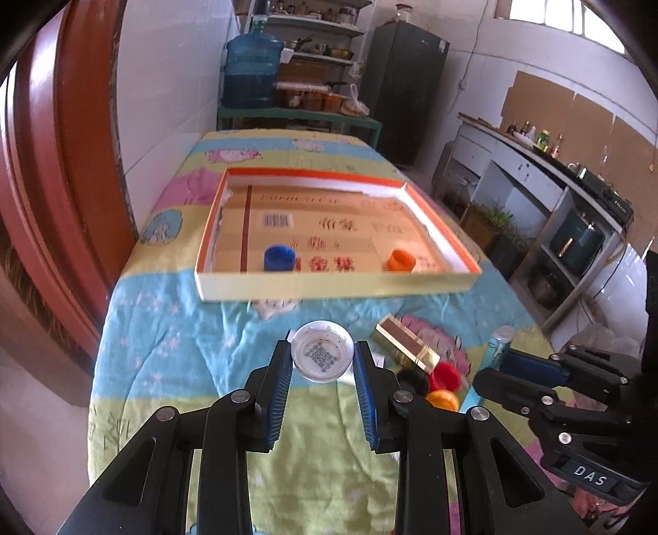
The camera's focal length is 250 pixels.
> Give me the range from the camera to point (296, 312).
Roughly 0.213 m from the viewpoint.
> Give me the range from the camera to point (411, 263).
Roughly 0.276 m from the viewpoint.
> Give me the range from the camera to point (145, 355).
Roughly 0.155 m from the viewpoint.
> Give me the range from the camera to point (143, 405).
Roughly 0.129 m from the viewpoint.
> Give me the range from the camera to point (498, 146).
Roughly 1.010 m from the viewpoint.
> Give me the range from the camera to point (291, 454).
Roughly 0.134 m from the viewpoint.
